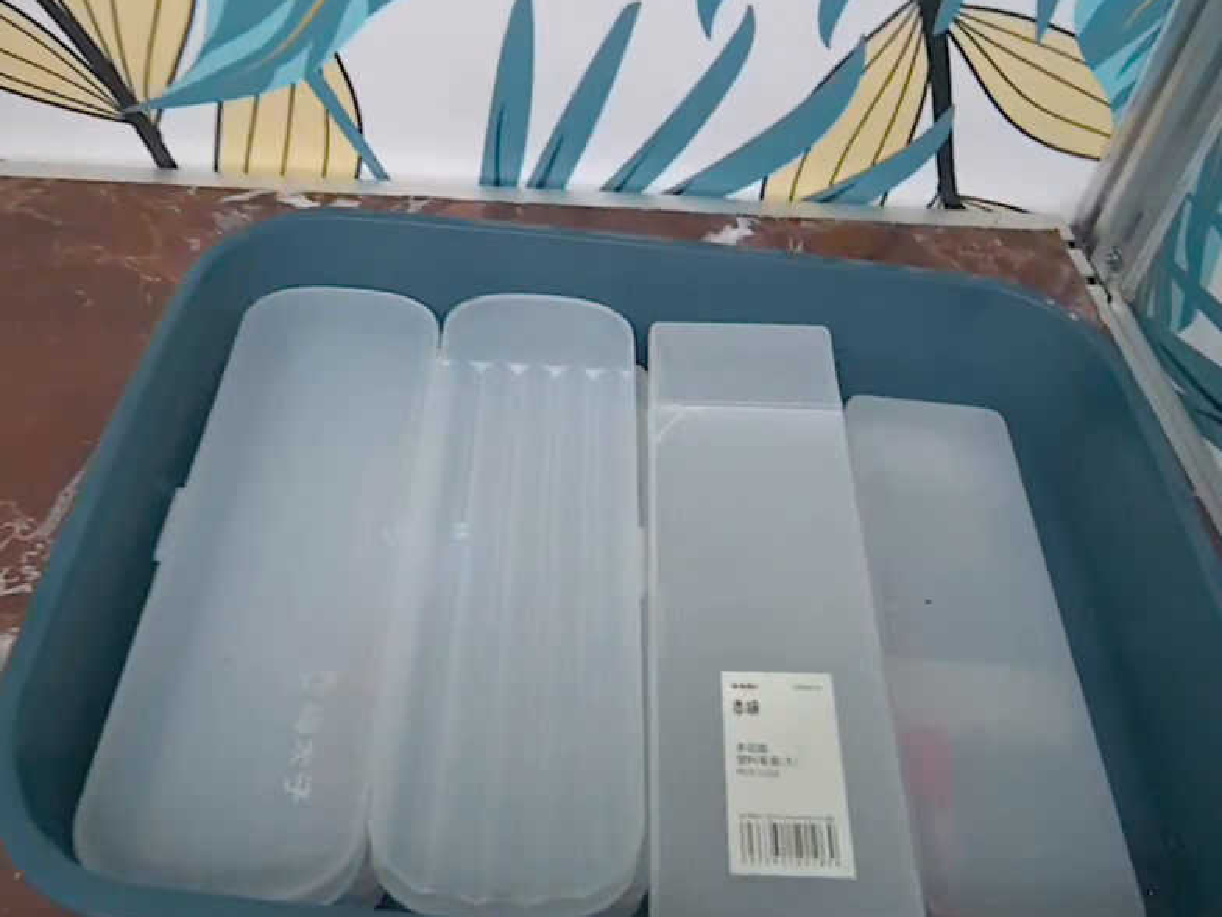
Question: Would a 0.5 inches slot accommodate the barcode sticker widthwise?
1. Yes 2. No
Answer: 2

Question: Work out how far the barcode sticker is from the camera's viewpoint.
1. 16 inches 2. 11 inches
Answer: 2

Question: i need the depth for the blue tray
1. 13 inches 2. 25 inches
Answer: 1

